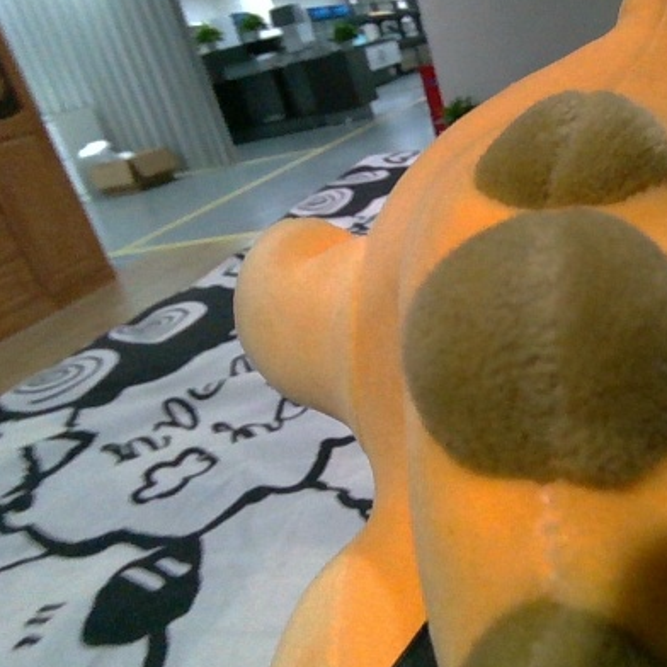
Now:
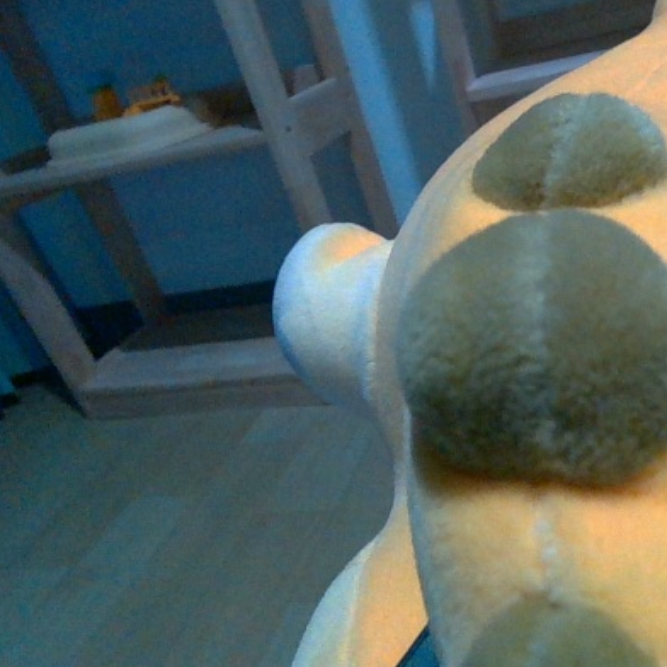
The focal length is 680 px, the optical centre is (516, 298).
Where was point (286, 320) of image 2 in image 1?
moved
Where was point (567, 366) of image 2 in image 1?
moved
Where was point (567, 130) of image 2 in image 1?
moved
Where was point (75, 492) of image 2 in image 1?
out of view
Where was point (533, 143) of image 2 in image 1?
moved
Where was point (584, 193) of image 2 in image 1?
moved
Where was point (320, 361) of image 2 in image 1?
moved
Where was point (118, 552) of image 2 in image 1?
out of view
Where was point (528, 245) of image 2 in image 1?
moved
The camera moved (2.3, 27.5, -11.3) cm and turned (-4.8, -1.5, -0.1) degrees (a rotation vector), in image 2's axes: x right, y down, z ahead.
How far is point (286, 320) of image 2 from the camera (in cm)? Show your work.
Match in image 1: it moved, so can't triangulate
Estimated depth ≈ 15.7 cm
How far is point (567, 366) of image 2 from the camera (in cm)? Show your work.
Match in image 1: it moved, so can't triangulate
Estimated depth ≈ 5.4 cm
